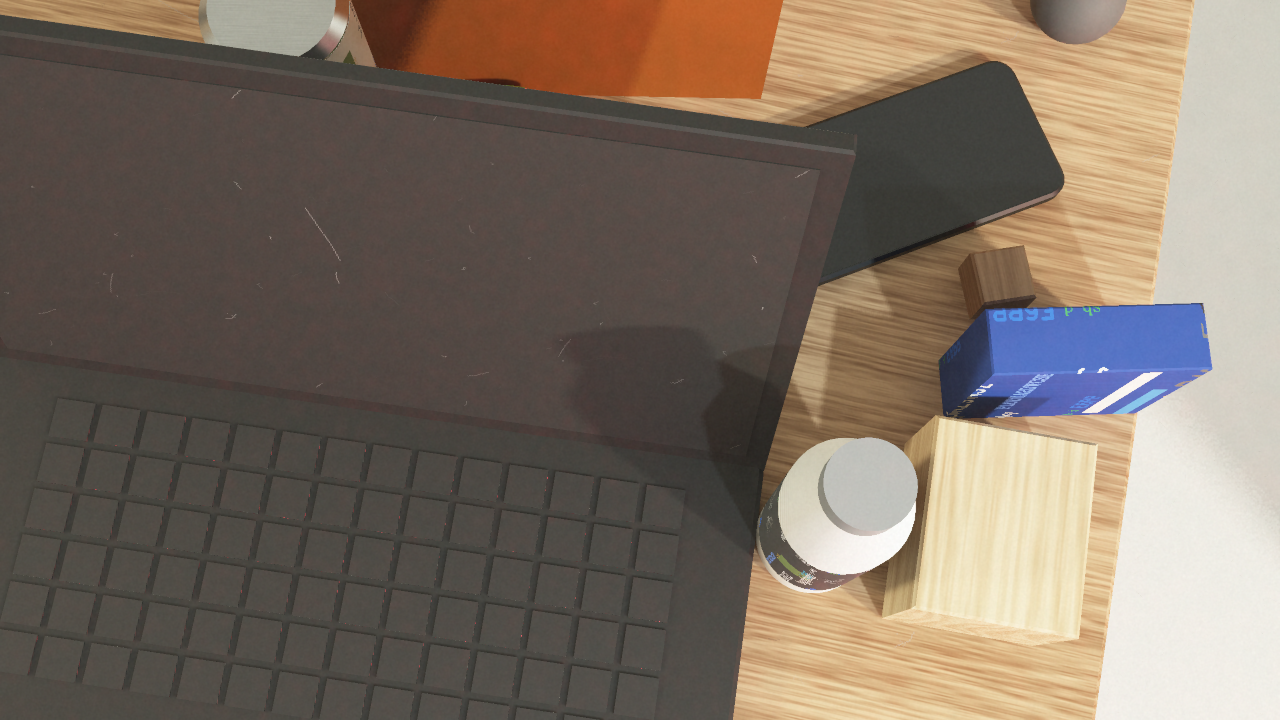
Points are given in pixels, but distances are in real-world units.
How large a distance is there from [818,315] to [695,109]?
110 mm

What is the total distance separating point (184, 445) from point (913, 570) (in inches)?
11.73

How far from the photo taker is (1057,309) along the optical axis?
1.665 ft

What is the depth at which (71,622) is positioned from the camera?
1.773 ft

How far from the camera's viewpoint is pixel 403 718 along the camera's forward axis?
1.748ft

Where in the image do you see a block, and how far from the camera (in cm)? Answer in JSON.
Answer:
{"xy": [996, 280], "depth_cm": 56.9}

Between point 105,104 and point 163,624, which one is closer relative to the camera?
point 105,104

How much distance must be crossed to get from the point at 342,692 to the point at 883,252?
0.290 metres

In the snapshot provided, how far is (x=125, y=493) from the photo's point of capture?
55.4 cm

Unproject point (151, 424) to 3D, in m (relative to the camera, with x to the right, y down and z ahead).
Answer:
(-0.202, 0.027, 0.561)

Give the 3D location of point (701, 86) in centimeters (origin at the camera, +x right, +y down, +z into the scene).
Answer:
(2.7, -12.1, 60.3)

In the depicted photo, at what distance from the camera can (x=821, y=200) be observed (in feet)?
1.350

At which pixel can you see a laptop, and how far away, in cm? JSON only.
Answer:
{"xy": [382, 386], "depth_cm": 54.4}

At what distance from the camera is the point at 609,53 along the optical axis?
0.573 meters

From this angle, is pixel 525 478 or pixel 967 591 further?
pixel 525 478

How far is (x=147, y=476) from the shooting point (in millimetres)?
555

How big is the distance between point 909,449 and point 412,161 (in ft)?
0.819

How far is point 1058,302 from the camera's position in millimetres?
592

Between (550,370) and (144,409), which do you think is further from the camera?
(144,409)
